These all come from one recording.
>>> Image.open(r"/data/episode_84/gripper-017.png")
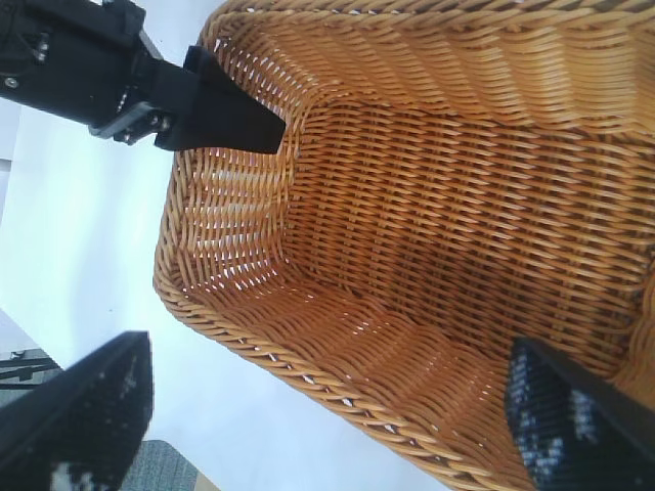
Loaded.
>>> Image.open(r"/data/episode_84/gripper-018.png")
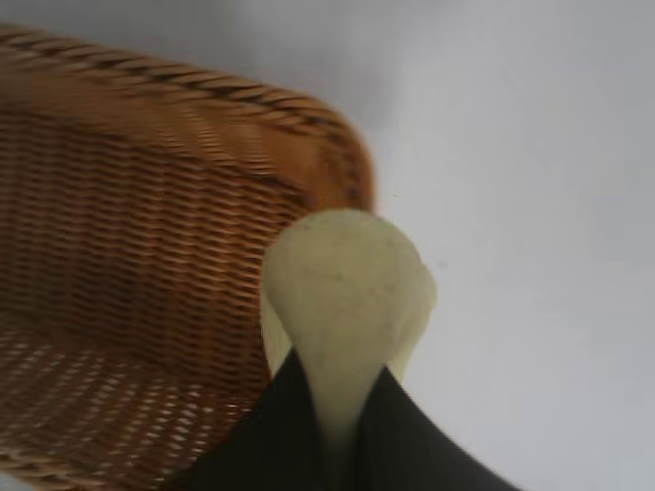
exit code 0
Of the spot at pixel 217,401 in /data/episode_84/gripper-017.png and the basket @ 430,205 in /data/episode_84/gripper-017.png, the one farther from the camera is the spot at pixel 217,401 in /data/episode_84/gripper-017.png.
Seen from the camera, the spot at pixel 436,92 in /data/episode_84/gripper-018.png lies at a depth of 30.5 centimeters.
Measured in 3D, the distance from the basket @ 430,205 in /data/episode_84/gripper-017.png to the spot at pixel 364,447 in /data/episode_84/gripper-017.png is 15.8 centimeters.
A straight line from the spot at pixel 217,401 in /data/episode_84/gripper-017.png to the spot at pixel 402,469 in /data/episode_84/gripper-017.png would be 16.0 centimeters long.
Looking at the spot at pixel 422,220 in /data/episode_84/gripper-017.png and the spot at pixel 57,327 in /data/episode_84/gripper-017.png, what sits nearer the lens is the spot at pixel 422,220 in /data/episode_84/gripper-017.png.
